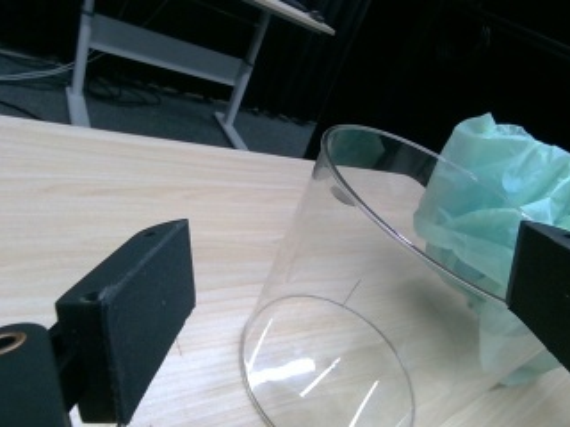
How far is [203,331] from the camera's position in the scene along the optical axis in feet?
0.89

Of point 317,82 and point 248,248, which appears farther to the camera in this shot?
point 317,82

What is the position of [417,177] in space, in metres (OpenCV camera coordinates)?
(0.092, -0.025, 0.260)

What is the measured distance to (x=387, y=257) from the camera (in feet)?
0.49

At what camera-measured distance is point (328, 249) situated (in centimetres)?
17.0

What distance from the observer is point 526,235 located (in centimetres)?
8.8

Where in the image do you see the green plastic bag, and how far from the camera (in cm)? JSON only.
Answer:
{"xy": [554, 205], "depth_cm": 28.5}

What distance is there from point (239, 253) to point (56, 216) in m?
0.14

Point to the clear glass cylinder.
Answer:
(358, 294)

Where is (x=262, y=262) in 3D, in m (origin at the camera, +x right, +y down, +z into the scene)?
(-0.019, 0.045, 0.357)

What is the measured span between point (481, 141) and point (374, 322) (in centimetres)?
22.4

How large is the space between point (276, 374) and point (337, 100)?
1457mm

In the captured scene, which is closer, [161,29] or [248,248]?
[248,248]

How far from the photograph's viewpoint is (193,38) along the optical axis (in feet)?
6.90

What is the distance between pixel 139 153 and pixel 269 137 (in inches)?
82.02

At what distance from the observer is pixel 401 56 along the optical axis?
1527 millimetres

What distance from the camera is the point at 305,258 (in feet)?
0.61

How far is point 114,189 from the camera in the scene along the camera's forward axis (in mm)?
362

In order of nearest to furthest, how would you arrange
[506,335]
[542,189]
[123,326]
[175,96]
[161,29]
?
[123,326]
[506,335]
[542,189]
[161,29]
[175,96]
